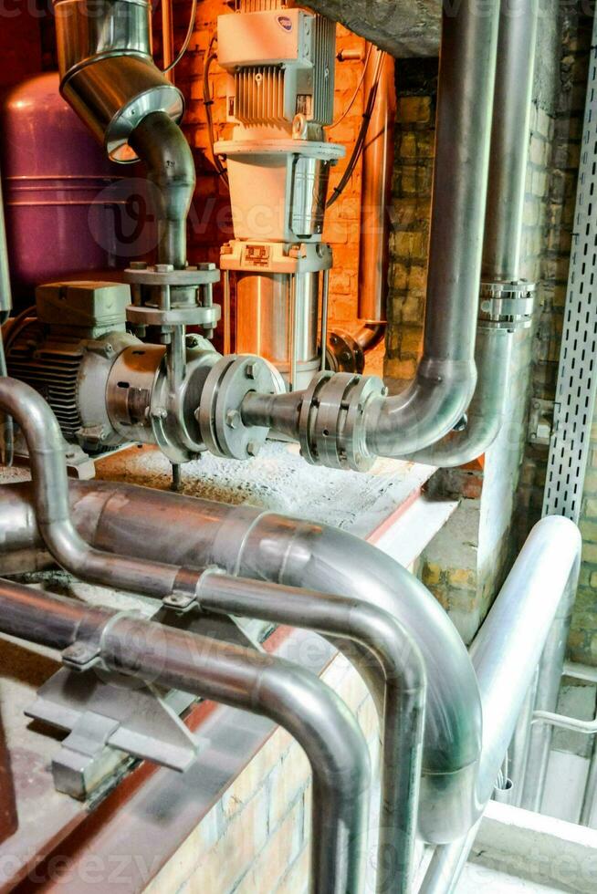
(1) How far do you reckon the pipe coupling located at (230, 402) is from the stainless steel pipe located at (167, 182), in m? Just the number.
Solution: 0.39
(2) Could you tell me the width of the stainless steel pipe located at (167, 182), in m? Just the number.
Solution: 0.08
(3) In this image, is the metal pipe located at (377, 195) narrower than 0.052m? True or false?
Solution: False
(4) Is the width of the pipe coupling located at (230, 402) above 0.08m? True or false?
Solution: True
